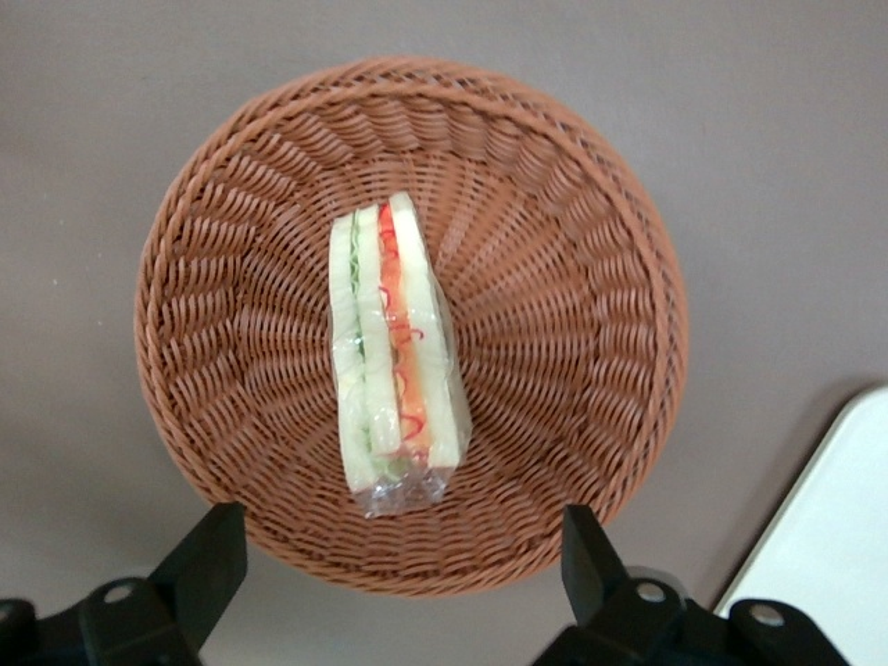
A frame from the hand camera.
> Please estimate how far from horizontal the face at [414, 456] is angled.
Roughly 16°
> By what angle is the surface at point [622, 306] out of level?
Roughly 67°
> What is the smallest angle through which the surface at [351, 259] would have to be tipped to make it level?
Roughly 45°
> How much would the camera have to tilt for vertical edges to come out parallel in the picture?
Roughly 77°
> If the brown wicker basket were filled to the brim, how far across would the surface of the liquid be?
Roughly 27.1 centimeters
